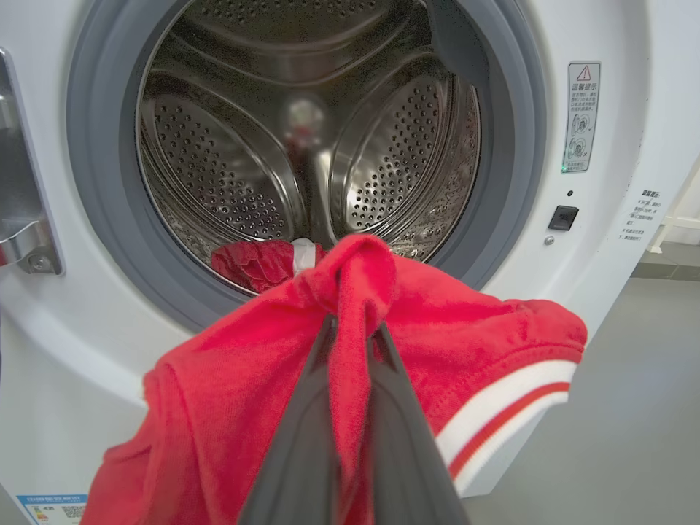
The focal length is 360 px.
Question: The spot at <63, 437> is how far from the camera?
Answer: about 29.5 centimeters

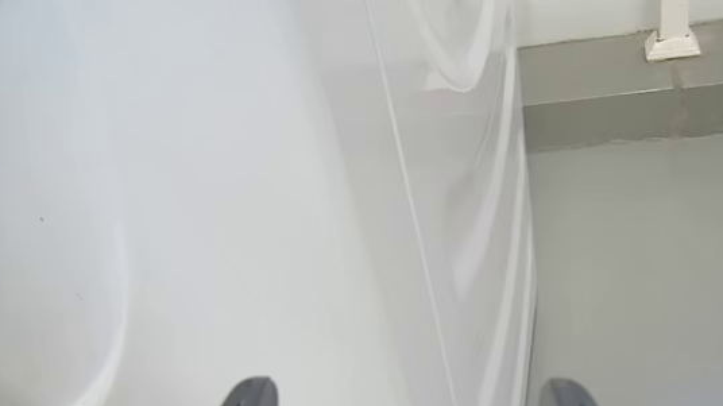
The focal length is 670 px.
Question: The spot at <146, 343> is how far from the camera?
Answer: about 23.3 centimeters

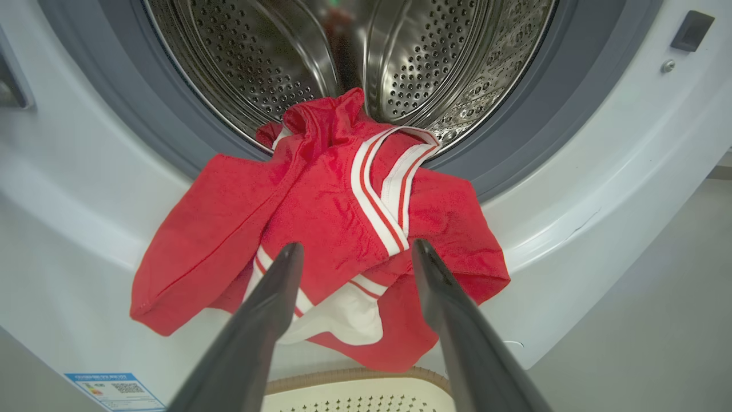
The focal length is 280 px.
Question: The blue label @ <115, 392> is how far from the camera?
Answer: about 26.1 centimeters

